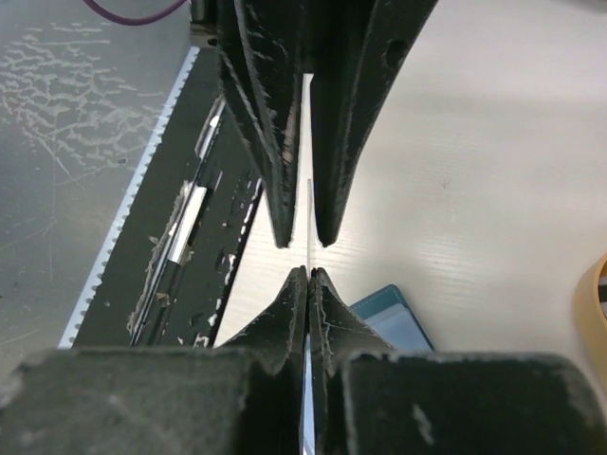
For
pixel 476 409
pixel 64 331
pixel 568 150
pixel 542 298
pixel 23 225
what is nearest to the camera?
pixel 476 409

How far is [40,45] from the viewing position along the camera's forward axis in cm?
49.6

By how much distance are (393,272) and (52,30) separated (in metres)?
0.50

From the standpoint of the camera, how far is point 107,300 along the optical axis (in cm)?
33.6

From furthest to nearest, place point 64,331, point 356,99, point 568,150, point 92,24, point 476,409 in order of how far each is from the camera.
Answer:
point 92,24 > point 64,331 > point 568,150 > point 356,99 > point 476,409

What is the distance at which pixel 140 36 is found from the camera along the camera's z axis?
457mm

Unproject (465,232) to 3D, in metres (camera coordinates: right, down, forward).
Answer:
(0.116, 0.004, 0.289)

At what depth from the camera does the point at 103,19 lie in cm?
48.5

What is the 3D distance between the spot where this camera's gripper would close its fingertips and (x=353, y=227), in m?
0.17

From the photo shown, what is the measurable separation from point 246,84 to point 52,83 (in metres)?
0.42

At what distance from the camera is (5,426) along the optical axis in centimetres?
3.1

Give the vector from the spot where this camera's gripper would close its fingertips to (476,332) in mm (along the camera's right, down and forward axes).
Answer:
(111, 51, 113)

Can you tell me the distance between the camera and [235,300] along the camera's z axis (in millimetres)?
313

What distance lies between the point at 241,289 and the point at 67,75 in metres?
0.34

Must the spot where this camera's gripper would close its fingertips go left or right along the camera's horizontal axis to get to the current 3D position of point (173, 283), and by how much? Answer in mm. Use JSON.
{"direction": "left", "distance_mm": 106}

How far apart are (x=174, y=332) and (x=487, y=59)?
33.7 centimetres

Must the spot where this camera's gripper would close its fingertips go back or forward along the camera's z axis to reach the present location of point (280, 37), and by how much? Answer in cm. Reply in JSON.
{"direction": "back", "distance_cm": 3.1}

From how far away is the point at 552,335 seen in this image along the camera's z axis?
251mm

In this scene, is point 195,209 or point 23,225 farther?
point 23,225

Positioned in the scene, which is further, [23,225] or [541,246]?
[23,225]

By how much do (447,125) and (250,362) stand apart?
32.7cm

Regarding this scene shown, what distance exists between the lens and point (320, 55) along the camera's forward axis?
0.495 ft

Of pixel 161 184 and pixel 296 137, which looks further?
pixel 161 184

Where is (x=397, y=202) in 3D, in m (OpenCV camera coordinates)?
(0.072, -0.019, 0.311)

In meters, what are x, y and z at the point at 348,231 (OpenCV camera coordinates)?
(0.035, 0.003, 0.312)

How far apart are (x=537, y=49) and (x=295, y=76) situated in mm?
301

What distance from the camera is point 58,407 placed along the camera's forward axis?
0.03m
